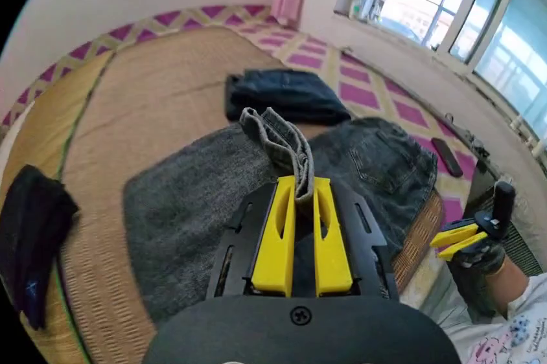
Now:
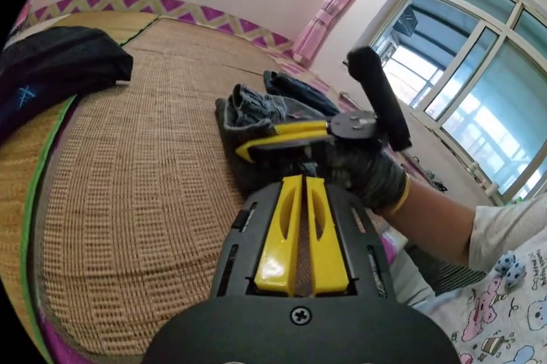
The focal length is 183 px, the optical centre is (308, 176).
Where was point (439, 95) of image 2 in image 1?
[463, 29]
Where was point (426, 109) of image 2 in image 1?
[450, 48]
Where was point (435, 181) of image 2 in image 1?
[475, 144]
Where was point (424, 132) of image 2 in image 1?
[454, 81]
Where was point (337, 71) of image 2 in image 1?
[331, 23]
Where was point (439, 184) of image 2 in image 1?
[479, 148]
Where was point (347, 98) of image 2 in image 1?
[351, 54]
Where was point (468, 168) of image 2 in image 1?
[511, 124]
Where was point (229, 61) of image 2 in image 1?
[171, 86]
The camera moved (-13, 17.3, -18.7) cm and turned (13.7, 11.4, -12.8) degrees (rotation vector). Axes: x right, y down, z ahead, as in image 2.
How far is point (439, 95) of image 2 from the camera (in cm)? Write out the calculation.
In image 1: (463, 29)
Lens distortion: too large to triangulate
Depth ≈ 114.6 cm
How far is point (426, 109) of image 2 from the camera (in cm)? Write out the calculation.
In image 1: (450, 48)
Lens distortion: too large to triangulate
Depth ≈ 122.7 cm
